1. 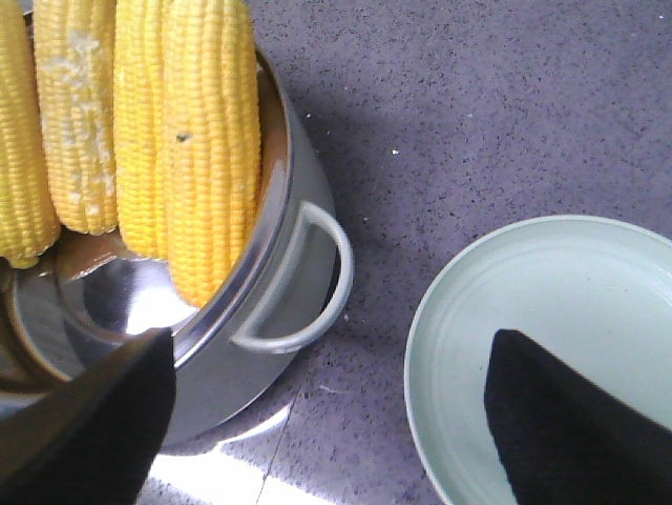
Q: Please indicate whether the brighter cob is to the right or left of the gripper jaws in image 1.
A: left
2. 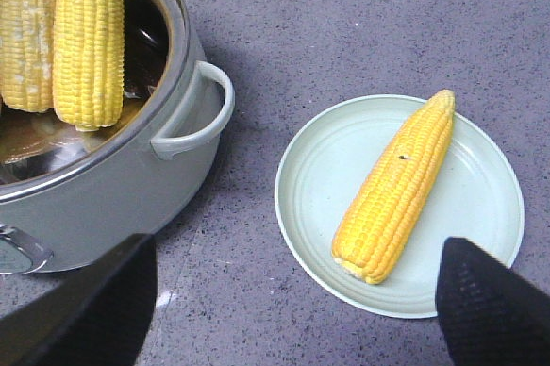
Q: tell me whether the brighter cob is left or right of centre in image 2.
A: right
